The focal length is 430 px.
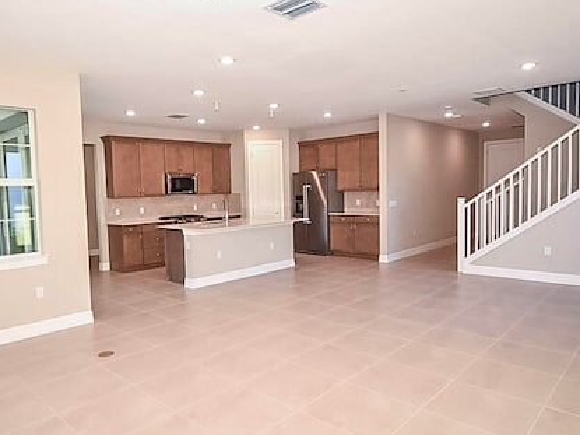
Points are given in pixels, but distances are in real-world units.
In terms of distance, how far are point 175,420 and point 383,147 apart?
6286 mm

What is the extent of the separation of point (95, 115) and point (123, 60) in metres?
3.34

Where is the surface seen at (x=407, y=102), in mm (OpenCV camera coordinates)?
(1767, -1768, 6983)

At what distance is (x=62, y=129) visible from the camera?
162 inches

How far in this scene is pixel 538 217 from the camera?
642 centimetres

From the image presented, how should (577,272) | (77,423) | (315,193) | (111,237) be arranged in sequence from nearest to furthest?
(77,423) < (577,272) < (111,237) < (315,193)

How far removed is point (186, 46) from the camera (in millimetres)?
3733

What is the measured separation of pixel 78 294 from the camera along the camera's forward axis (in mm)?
4322

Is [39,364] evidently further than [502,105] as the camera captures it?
No

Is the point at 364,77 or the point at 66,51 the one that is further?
the point at 364,77

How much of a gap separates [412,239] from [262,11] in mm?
6541

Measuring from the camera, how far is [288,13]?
318cm

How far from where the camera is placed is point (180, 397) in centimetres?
284

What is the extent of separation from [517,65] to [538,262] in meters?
2.82

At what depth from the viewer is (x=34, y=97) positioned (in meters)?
3.91

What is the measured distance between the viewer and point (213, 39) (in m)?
3.61

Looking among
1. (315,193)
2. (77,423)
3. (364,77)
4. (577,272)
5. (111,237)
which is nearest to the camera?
(77,423)

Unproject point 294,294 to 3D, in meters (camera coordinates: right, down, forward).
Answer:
(0.03, 1.01, 5.66)

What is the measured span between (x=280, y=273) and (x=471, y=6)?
15.3 ft

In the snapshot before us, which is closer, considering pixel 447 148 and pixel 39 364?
pixel 39 364

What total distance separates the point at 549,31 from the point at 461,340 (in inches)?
109

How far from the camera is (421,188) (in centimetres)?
894

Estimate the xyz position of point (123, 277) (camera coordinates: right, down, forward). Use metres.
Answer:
(-2.77, 1.00, 6.82)
